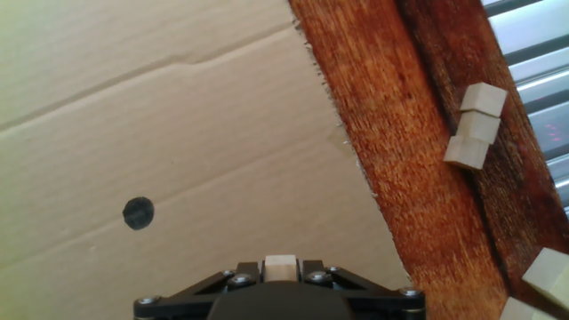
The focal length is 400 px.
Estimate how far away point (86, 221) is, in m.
0.277
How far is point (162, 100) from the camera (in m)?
0.279
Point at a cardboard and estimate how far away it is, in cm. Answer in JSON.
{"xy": [166, 108], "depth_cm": 27.9}
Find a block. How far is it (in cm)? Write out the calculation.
Pixel: (484, 97)
Edge pixels: (481, 111), (486, 83)
Size in the image = sqrt((486 - 481)^2 + (111 - 83)^2) = 28 px
Actual size: about 2.0 cm
Distance = focal length * actual size / size in the image = 400 * 2.0 / 28 = 28.6 cm
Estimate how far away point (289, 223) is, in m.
0.286
